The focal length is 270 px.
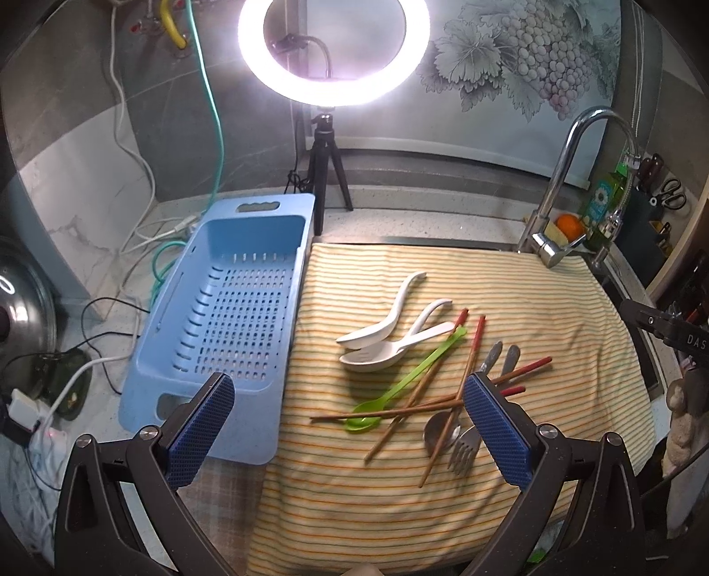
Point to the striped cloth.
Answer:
[531,301]

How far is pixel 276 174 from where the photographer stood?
492mm

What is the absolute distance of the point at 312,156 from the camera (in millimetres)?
413

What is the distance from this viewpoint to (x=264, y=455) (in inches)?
7.07

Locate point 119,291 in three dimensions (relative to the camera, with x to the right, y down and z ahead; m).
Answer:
(-0.441, -0.006, 0.382)

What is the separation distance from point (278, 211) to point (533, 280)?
0.412 m

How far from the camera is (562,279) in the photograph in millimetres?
363

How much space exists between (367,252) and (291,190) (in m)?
0.204

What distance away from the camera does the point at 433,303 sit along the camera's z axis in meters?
0.316

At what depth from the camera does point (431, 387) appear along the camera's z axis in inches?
10.43

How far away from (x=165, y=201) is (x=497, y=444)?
2.326 feet

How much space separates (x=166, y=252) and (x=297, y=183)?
0.985 ft

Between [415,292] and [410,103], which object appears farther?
[410,103]

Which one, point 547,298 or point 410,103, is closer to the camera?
point 547,298

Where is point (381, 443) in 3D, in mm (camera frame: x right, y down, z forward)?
(29, 136, 222)

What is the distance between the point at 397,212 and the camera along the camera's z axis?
53.4cm

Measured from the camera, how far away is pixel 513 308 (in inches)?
12.92

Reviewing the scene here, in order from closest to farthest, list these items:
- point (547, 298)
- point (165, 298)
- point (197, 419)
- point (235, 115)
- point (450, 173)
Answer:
point (197, 419)
point (165, 298)
point (547, 298)
point (235, 115)
point (450, 173)
